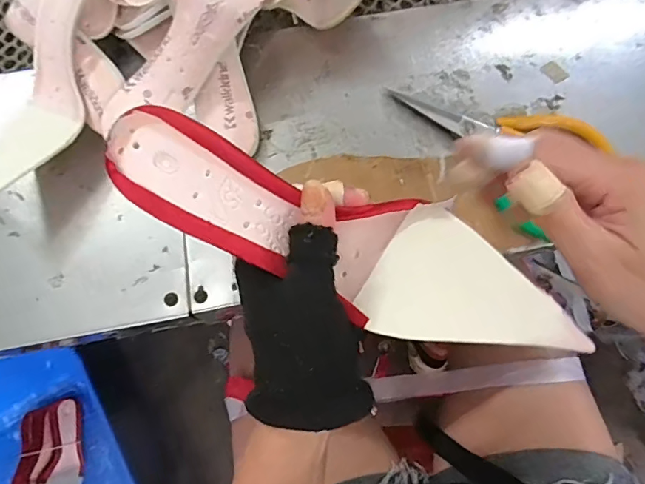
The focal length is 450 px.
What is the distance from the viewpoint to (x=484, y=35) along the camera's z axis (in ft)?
1.274

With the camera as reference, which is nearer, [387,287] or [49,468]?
[387,287]

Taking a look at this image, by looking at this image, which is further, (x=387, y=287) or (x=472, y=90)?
(x=472, y=90)

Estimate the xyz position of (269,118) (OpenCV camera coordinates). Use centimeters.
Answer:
(-4.4, -10.5, 38.3)

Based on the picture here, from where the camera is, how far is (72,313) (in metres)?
0.355

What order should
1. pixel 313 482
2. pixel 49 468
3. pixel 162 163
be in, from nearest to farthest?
pixel 162 163
pixel 313 482
pixel 49 468

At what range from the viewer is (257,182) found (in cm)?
21.8

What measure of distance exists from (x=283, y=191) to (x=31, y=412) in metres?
1.033

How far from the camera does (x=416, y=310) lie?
218mm

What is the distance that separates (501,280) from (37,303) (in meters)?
0.340

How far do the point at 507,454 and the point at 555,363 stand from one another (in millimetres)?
102

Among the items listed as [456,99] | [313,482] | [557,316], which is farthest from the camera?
[456,99]

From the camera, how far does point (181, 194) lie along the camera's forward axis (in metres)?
0.221

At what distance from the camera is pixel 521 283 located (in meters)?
0.198

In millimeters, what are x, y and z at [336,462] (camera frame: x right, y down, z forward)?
(15, 217, 442)

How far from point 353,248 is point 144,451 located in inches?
33.44

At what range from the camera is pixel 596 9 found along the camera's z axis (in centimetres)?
39.2

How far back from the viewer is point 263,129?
0.381m

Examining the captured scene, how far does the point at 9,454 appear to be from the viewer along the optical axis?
3.294ft

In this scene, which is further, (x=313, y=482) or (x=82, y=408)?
(x=82, y=408)

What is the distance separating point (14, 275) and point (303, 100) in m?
0.269

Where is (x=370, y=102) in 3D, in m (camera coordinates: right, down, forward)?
(0.042, -0.119, 0.381)
